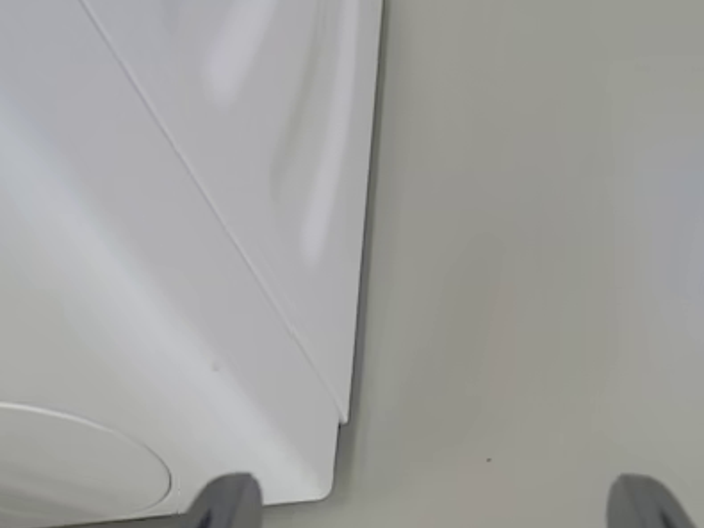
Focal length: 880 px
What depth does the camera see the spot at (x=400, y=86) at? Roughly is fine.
541 mm.
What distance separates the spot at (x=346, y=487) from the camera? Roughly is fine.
382 mm.
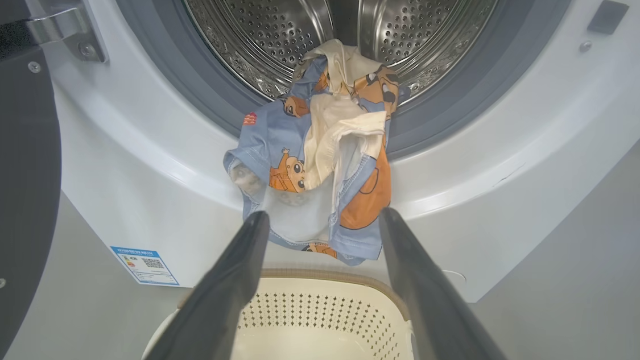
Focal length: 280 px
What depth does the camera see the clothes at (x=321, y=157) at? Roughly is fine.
237 mm.
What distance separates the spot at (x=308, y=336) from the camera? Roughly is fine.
418 mm.
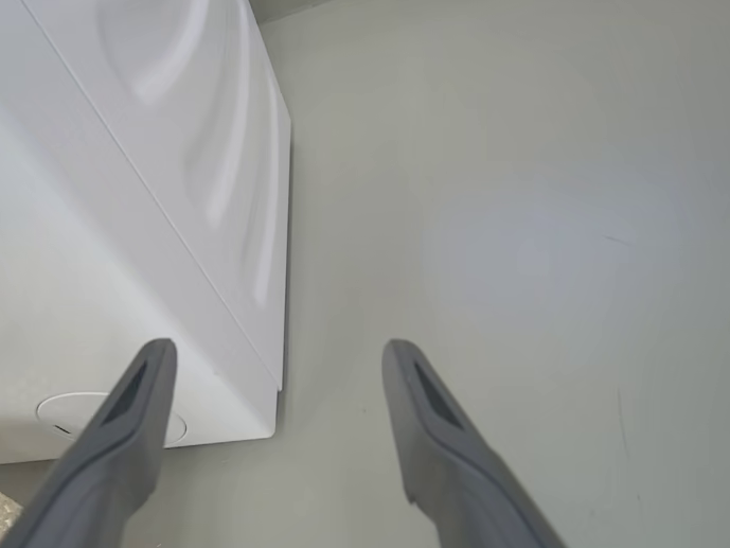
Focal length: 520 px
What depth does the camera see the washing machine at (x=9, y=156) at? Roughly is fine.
162 mm.
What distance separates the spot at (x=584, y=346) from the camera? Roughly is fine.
395 mm.
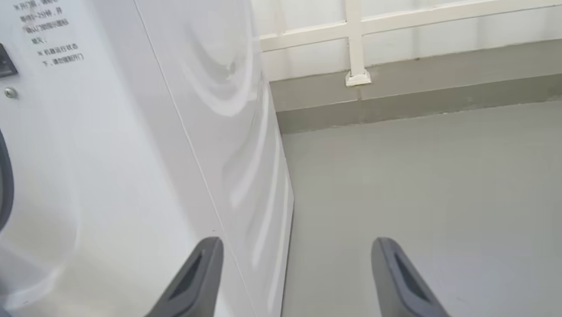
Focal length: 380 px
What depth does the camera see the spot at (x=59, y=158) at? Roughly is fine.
284 mm.
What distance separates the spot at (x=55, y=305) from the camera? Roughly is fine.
368 mm.
